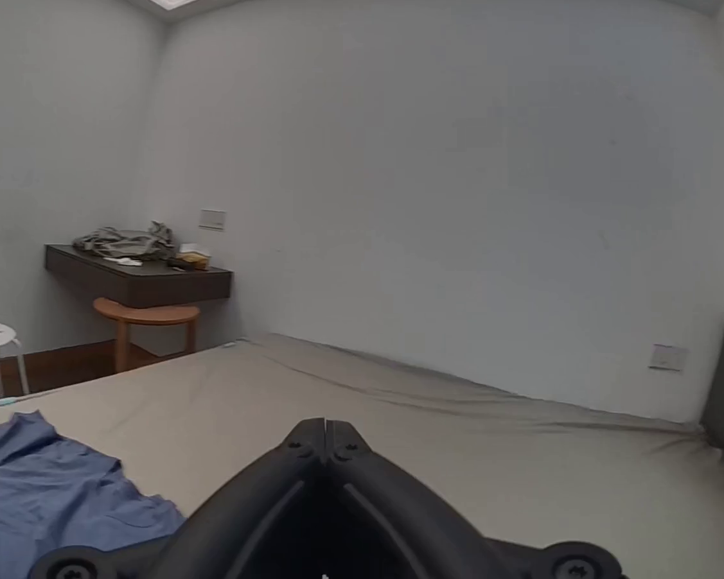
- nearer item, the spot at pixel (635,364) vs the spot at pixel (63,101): spot at pixel (635,364)
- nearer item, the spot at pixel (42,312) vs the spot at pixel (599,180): spot at pixel (599,180)
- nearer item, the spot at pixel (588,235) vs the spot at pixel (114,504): spot at pixel (114,504)
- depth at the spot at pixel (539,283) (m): 1.30
